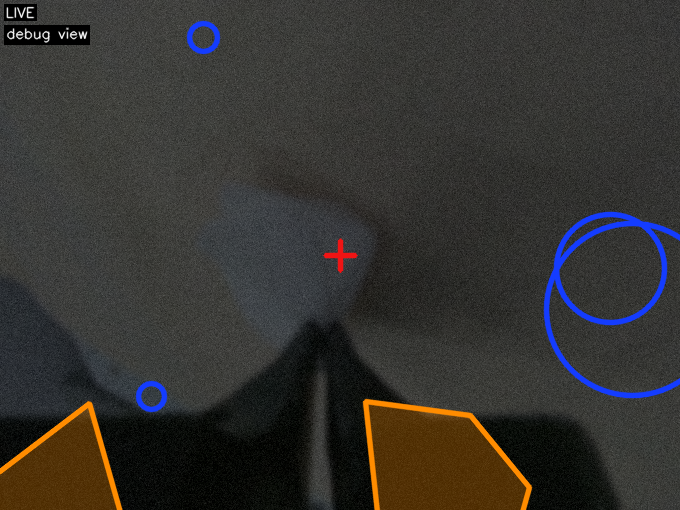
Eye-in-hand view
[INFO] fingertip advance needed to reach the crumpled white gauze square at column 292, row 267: 1.0 cm
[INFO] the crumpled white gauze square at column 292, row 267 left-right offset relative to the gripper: 1.0 cm left
